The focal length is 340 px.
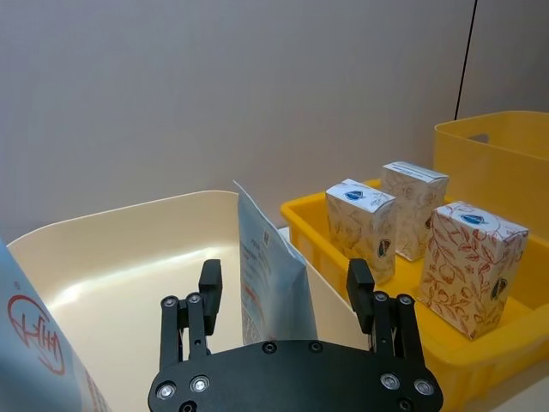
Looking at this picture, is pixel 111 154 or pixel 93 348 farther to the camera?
pixel 111 154

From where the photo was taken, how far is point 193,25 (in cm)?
33.4

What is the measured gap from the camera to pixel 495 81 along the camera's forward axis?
544 mm

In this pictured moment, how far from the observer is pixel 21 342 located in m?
0.12

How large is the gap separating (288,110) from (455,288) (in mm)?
266

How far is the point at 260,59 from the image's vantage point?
37.5 cm

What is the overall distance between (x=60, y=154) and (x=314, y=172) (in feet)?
0.99

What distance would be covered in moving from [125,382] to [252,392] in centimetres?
21.4

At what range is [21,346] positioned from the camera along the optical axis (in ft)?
0.39

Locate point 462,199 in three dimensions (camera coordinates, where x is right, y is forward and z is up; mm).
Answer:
(258, 457, 11)

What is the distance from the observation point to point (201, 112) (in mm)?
372

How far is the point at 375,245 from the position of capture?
1.032 ft

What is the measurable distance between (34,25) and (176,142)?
0.15 meters

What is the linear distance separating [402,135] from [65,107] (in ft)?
1.43

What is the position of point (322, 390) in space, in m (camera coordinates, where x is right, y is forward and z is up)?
(0.016, 0.110, -0.060)

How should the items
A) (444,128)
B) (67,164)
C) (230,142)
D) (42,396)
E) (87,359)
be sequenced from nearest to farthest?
(42,396) < (87,359) < (67,164) < (230,142) < (444,128)

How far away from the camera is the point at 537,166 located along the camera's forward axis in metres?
0.35

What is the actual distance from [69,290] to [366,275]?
0.34 m

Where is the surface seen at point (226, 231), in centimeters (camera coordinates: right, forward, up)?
(-6.0, 42.3, -3.0)

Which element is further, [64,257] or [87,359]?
[64,257]

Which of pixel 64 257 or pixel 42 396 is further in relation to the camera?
pixel 64 257

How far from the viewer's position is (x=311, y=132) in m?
0.44

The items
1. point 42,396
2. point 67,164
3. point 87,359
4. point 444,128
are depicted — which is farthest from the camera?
point 444,128
